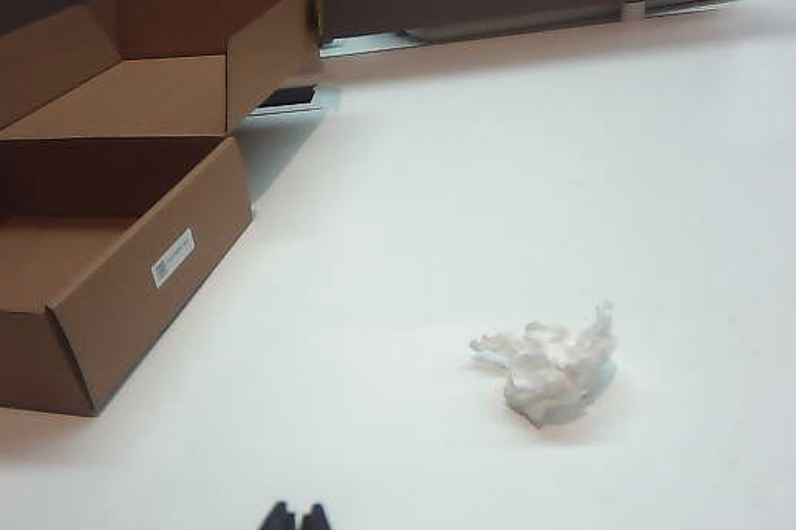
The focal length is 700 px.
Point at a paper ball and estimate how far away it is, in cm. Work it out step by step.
Location: (554, 368)
Opposite edges: (540, 322), (564, 406)
Size in the image = sqrt((564 - 540)^2 + (406 - 322)^2) = 87 px
Actual size: about 4.0 cm
Distance from the camera = focal length * actual size / size in the image = 700 * 4.0 / 87 = 32.2 cm
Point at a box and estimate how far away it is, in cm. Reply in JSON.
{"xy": [65, 246], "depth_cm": 46.9}
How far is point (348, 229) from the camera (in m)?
0.442
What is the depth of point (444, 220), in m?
0.435
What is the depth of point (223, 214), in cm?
43.4
